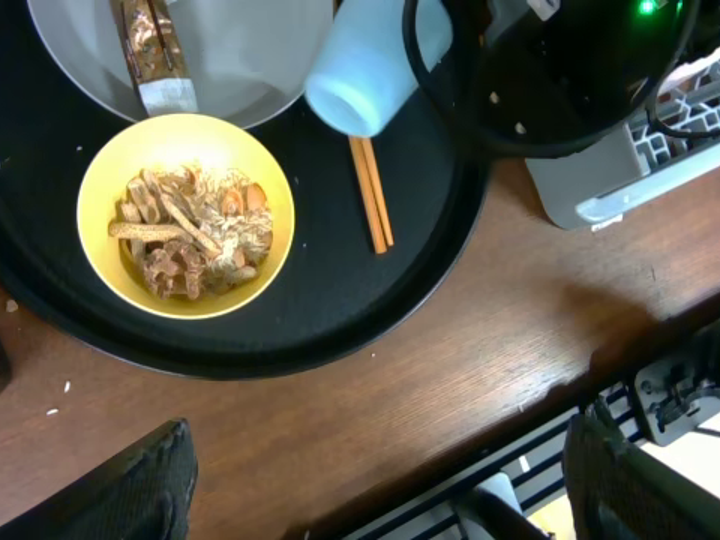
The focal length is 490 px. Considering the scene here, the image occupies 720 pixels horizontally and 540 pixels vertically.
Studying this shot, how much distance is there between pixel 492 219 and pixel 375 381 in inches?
6.20

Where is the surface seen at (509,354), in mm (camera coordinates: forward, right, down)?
(387, 121, 68)

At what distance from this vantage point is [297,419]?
0.349 metres

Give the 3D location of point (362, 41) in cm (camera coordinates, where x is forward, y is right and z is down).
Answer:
(27.8, 0.2, -13.0)

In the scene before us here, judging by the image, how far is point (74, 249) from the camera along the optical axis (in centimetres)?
31.8

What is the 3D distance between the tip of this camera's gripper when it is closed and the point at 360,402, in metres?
0.272

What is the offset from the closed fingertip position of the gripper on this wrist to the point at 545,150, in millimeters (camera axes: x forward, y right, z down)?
(137, 86, -92)

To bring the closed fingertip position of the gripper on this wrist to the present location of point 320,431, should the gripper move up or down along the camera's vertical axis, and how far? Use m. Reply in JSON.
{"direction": "down", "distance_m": 0.082}

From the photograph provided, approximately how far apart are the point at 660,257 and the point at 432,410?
25.1 cm

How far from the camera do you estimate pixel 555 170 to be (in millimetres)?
366

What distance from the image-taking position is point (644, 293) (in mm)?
418

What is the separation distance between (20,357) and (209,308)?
0.128 meters

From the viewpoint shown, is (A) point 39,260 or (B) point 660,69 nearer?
(B) point 660,69

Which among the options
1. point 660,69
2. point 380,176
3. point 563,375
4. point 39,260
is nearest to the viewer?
point 660,69

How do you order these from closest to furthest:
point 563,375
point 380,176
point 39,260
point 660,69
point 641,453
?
point 641,453, point 660,69, point 39,260, point 380,176, point 563,375

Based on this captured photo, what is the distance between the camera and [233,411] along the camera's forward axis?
33.9 cm

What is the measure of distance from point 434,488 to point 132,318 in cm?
24.0

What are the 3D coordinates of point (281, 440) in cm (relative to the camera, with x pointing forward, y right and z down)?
(34.6, -5.5, 12.0)

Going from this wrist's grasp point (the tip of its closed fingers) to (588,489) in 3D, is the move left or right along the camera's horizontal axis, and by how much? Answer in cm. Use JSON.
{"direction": "right", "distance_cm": 3.6}

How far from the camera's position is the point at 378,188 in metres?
0.360

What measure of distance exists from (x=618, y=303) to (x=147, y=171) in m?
0.383

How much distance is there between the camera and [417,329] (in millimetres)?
371

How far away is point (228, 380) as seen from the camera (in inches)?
12.65

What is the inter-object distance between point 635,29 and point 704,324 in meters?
0.348

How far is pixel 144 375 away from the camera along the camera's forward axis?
327 millimetres

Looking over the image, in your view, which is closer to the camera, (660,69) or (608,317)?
(660,69)
